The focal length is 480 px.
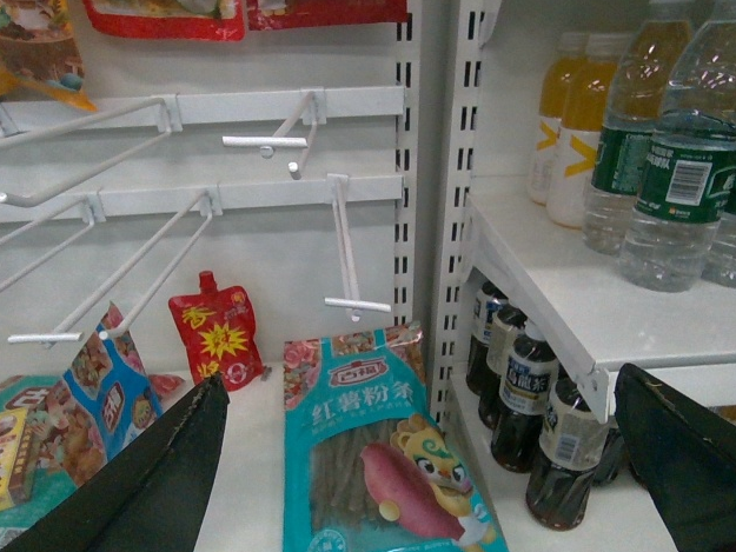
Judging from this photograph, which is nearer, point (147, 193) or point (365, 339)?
point (147, 193)

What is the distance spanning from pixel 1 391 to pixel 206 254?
317 millimetres

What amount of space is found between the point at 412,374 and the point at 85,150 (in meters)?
0.457

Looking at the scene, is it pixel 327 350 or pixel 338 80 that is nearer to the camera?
pixel 338 80

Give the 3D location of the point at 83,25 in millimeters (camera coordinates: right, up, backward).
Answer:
(-279, 246, -470)

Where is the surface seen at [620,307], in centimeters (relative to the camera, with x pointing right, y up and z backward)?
(19.7, -2.5, -36.2)

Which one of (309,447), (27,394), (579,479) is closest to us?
(579,479)

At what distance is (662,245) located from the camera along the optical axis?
0.365m

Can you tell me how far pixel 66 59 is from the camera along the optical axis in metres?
0.441

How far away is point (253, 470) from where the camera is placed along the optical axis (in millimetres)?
522

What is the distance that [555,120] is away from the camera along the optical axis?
1.647 ft

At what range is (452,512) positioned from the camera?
430 millimetres

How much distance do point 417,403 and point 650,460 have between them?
481mm

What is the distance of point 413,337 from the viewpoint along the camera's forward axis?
2.205 feet

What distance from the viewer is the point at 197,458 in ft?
0.273

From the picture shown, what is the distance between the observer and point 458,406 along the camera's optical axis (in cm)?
69.4

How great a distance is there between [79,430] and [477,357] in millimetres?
492

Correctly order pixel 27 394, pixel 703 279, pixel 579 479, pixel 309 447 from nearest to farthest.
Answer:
1. pixel 703 279
2. pixel 579 479
3. pixel 309 447
4. pixel 27 394

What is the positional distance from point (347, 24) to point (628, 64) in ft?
0.830

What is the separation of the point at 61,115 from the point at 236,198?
0.186m

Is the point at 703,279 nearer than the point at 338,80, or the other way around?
the point at 703,279

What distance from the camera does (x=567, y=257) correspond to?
443mm

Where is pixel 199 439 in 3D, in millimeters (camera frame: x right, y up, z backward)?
(-30, -30, -84)
